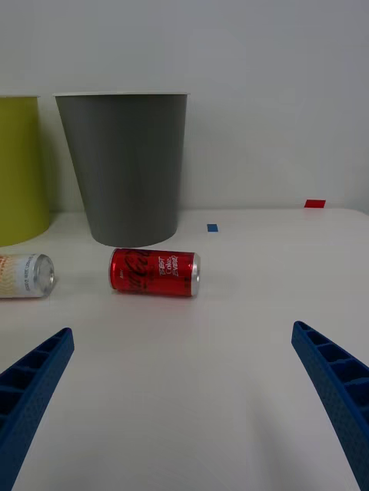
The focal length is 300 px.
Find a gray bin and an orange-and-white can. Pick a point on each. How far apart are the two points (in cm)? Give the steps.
Gray bin: at (127, 169), depth: about 43.6 cm
Orange-and-white can: at (25, 274), depth: about 34.5 cm
Offset in the image plane: about 17.5 cm
Depth offset = 43.6 - 34.5 = 9.1 cm
Distance = sqrt(offset in the image plane^2 + depth offset^2) = sqrt(17.5^2 + 9.1^2) = 19.7 cm
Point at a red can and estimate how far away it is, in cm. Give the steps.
Location: (154, 272)
Edge pixels: (109, 270), (198, 275)
Apparent size = sqrt((198 - 109)^2 + (275 - 270)^2) = 89 px
Real size: about 10.6 cm
Depth = focal length * real size / apparent size = 300 * 10.6 / 89 = 35.7 cm
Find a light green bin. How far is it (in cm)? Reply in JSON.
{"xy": [20, 169], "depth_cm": 47.6}
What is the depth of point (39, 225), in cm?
54.5
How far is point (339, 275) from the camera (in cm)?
41.9
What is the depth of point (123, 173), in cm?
43.9
